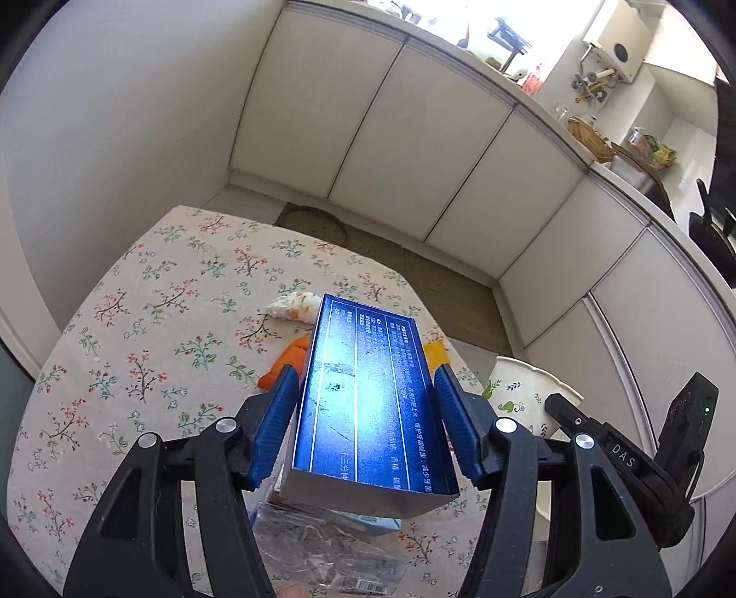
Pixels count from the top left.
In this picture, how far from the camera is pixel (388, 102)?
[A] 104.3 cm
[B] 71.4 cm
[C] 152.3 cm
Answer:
B
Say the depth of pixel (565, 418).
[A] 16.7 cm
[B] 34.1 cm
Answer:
A
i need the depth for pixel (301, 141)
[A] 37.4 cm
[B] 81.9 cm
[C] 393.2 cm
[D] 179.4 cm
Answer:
B
